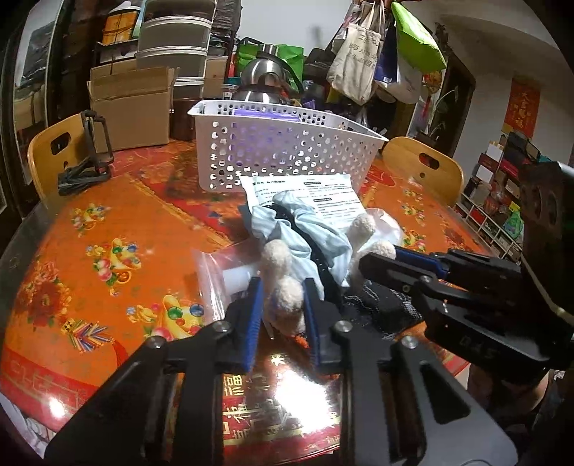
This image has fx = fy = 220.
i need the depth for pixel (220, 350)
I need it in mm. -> The depth is 67mm.
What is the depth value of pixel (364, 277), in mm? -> Depth: 143mm.
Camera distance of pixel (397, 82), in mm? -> I'd estimate 690mm.
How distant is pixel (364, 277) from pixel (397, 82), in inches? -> Looks like 37.5in.
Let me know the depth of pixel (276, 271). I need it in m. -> It's about 0.119m away.
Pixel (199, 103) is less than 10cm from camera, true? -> Nope
